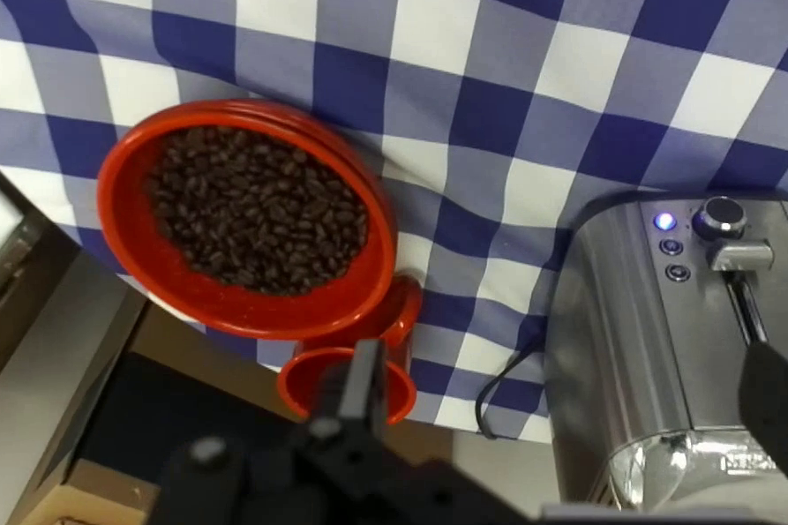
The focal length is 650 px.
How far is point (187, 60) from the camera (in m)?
0.347
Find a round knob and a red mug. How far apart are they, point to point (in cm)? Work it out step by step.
Round knob: at (718, 220), depth: about 34.9 cm
Red mug: at (389, 321), depth: about 44.0 cm
Difference in the image plane: about 19.4 cm
Depth difference = 44.0 - 34.9 = 9.1 cm
Straight-line distance = sqrt(difference in the image plane^2 + depth difference^2) = sqrt(19.4^2 + 9.1^2) = 21.4 cm
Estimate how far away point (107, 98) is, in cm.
36.6
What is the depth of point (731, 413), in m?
0.300
